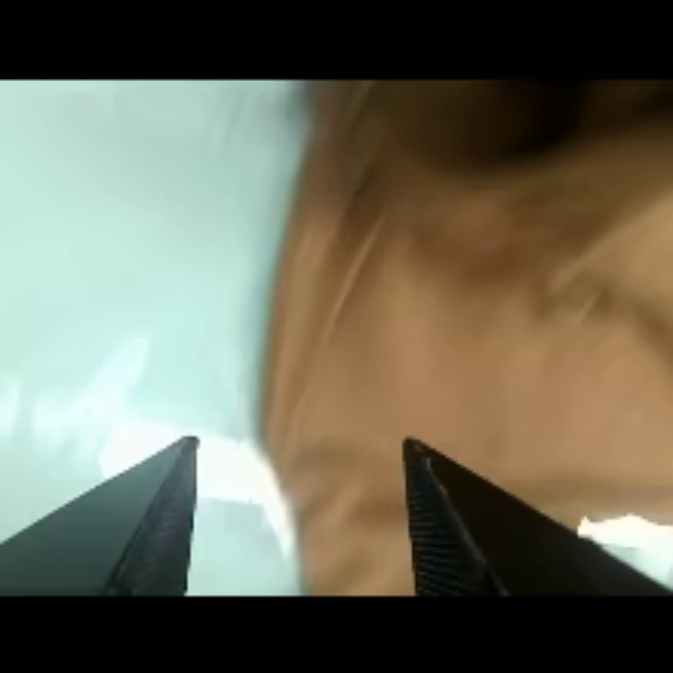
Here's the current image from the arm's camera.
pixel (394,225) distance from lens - 27 cm
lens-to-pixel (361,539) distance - 35 cm
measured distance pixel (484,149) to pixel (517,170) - 2 cm
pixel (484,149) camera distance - 27 cm
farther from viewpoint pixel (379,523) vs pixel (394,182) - pixel (379,523)
